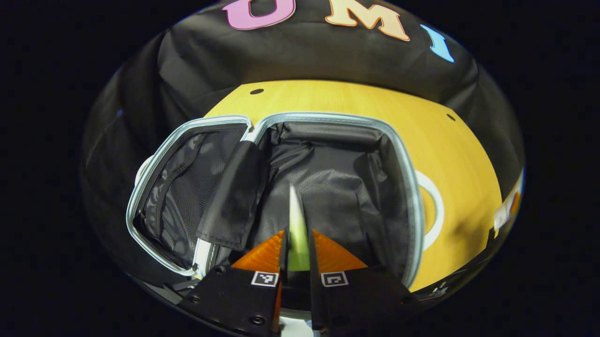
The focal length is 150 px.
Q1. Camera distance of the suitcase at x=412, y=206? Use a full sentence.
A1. From where the picture was taken, the suitcase at x=412, y=206 is about 13.3 centimetres away.

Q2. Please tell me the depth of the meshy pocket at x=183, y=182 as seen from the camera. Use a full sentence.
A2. The distance from the camera to the meshy pocket at x=183, y=182 comes out to 20.0 centimetres.

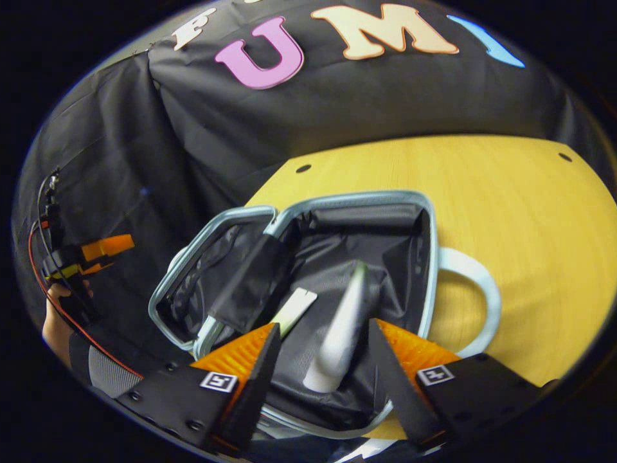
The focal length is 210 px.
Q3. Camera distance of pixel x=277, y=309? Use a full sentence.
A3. From where the picture was taken, pixel x=277, y=309 is about 26.7 centimetres away.

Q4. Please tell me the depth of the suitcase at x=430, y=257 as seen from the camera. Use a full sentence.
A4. The distance from the camera to the suitcase at x=430, y=257 comes out to 17.9 centimetres.

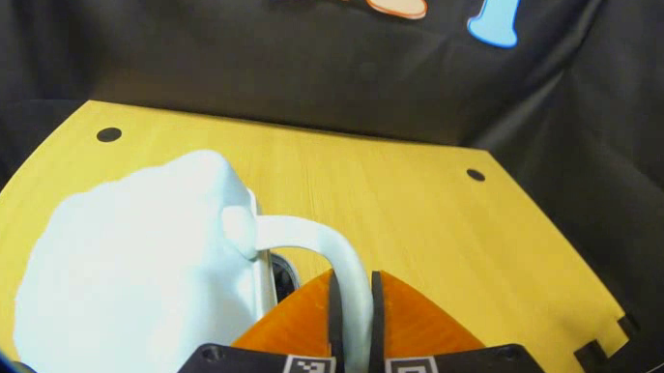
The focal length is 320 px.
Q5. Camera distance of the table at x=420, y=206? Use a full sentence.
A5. From where the picture was taken, the table at x=420, y=206 is about 56.1 centimetres away.

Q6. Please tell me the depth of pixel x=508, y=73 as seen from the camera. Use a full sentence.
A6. The distance from the camera to pixel x=508, y=73 comes out to 63.0 centimetres.

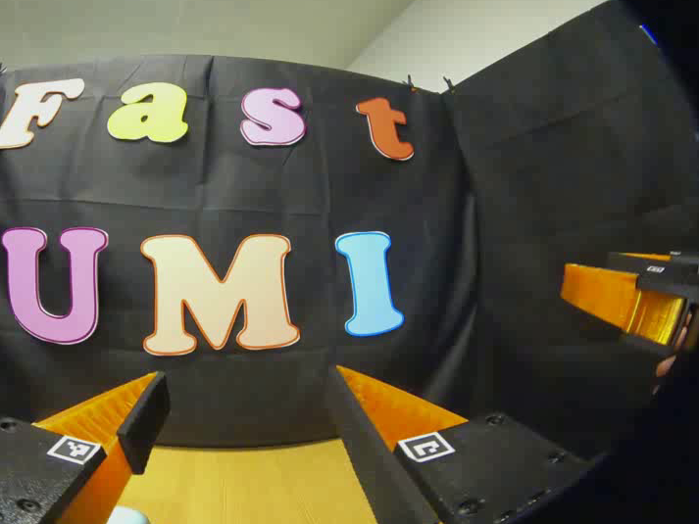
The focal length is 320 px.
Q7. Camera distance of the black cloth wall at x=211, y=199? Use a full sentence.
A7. From where the picture was taken, the black cloth wall at x=211, y=199 is about 63.2 centimetres away.

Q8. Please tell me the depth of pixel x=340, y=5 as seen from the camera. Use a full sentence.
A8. The distance from the camera to pixel x=340, y=5 comes out to 133.3 centimetres.

